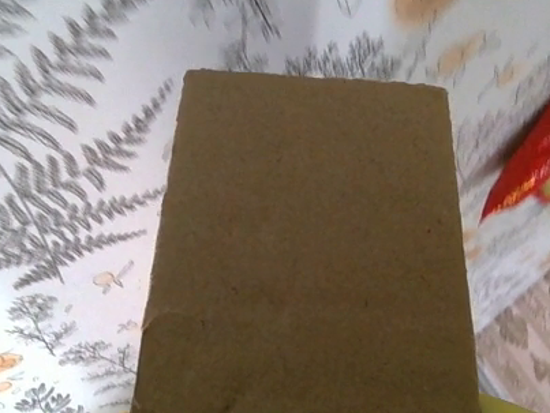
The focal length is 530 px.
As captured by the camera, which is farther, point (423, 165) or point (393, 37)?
point (393, 37)

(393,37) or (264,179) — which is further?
(393,37)

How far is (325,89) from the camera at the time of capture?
3.84 inches

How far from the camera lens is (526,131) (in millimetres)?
278

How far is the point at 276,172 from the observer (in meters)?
0.090

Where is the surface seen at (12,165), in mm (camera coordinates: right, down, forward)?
(-71, -11, 145)

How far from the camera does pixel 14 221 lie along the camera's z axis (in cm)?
16.2

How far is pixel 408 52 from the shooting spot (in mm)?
182

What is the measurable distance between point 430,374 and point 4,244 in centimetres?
14.2

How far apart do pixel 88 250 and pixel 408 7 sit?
13.4cm

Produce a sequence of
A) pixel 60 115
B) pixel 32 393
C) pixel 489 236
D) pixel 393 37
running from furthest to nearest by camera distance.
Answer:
pixel 489 236, pixel 32 393, pixel 393 37, pixel 60 115

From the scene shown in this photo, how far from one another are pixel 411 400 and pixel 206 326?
0.033 meters

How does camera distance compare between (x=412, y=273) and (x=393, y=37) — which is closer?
(x=412, y=273)

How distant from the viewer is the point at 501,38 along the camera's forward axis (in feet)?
0.656

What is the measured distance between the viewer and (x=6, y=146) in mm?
139

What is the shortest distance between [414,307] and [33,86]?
0.102 m

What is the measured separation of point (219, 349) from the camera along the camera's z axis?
79 mm

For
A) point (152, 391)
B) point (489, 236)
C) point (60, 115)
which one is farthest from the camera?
point (489, 236)

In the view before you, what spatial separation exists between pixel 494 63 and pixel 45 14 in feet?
0.549

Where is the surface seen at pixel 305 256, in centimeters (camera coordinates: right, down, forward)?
(0.5, 0.8, 8.5)

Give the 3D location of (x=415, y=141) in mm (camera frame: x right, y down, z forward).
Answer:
(25, -11, 94)

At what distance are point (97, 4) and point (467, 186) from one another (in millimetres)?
239

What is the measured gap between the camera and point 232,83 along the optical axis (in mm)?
97
